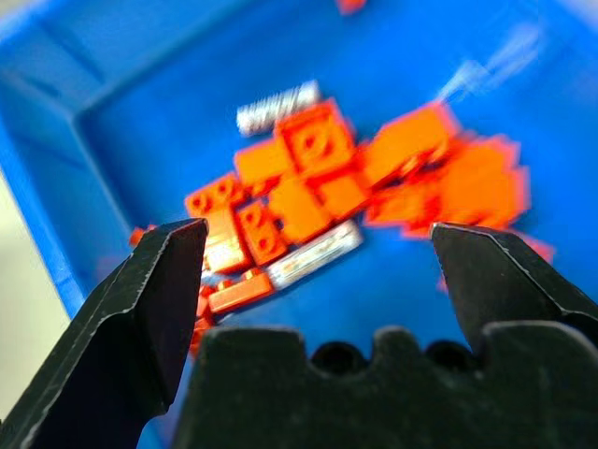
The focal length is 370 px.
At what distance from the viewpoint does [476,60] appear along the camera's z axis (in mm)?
184

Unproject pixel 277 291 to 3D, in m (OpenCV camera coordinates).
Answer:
(-0.008, 0.033, 0.180)

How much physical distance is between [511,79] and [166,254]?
0.585 feet

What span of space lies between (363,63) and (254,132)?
0.07 meters

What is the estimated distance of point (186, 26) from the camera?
219 millimetres

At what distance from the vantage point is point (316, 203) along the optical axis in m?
0.18

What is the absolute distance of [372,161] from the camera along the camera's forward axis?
176mm

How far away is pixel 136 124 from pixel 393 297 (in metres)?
0.17

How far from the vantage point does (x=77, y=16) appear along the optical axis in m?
0.18

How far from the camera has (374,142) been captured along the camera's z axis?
178 millimetres

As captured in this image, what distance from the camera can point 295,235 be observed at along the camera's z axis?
0.18m

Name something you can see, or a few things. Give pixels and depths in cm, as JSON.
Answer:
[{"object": "battery", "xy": [317, 253], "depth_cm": 17.3}]

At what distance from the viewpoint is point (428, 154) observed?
16.8cm

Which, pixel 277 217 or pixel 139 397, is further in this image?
pixel 277 217

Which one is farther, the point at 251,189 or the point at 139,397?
the point at 251,189

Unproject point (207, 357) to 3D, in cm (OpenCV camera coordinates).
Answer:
(-1.1, 1.7, 4.6)

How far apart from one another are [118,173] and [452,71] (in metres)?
0.19
